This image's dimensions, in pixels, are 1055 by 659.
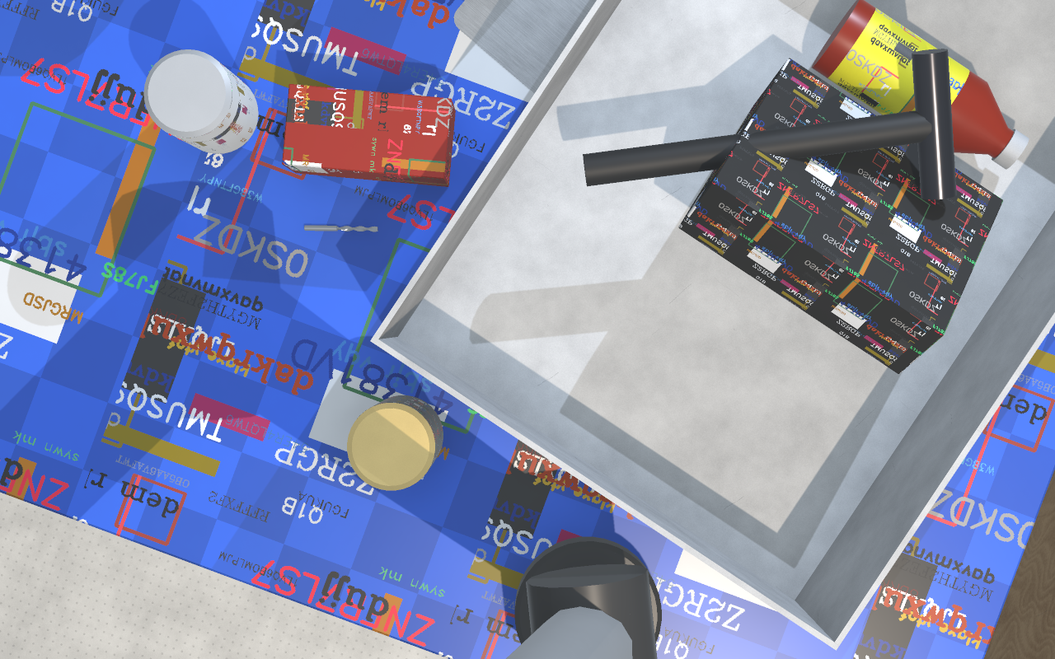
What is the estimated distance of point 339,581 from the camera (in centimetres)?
128.8

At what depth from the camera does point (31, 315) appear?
1.286 m

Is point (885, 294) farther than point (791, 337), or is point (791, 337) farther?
point (791, 337)

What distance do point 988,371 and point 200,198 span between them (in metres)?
0.641

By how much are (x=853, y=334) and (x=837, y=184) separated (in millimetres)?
115

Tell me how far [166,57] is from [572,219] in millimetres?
347

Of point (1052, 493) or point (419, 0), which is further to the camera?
point (1052, 493)

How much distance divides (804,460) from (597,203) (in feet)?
0.890

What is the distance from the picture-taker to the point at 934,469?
1152 mm

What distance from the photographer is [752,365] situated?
1.283 meters

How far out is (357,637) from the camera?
6.619 ft

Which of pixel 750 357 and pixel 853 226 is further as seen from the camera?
pixel 750 357

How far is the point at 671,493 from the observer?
128.4cm

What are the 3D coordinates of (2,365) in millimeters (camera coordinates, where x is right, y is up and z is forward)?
(-432, -30, 1286)

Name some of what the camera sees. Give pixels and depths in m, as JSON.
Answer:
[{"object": "hammer", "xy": [815, 139], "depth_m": 1.170}]

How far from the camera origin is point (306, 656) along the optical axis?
6.619 feet

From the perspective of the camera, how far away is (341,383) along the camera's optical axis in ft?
4.221

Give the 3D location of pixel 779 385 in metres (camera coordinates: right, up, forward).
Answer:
(0.207, -0.046, 1.284)
